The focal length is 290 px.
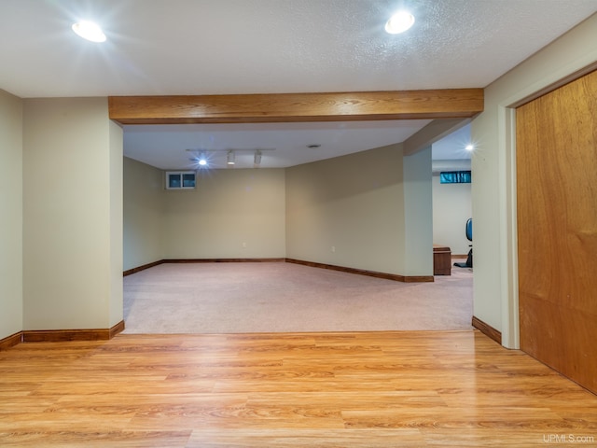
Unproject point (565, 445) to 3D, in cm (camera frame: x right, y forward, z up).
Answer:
(126, 137, -104)

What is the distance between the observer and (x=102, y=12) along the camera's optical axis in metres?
1.58

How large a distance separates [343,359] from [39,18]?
113 inches

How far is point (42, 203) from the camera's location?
8.54ft

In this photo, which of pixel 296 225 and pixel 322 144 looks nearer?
pixel 322 144

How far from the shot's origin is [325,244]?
20.6 feet

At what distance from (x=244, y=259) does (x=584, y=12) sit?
6.65 m

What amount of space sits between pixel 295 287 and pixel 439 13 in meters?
3.74

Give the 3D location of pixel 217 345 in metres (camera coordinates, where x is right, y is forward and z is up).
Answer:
(-0.69, 2.48, -1.04)

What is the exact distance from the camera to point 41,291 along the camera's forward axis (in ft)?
8.58

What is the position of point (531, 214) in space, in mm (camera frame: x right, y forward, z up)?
(1756, 2191, 74)

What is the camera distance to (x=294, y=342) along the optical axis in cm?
255

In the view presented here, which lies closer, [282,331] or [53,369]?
[53,369]

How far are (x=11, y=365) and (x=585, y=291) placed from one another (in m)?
4.01

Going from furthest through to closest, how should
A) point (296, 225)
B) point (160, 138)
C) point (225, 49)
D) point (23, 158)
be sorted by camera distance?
point (296, 225), point (160, 138), point (23, 158), point (225, 49)

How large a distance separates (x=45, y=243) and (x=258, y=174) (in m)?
4.94

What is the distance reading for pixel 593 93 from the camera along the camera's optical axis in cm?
174

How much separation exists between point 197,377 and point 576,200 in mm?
2750

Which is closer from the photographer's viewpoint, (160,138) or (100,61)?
(100,61)

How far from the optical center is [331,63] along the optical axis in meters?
2.12

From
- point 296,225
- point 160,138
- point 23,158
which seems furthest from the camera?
point 296,225

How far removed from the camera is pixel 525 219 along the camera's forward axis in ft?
7.36

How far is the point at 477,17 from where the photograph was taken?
163 cm
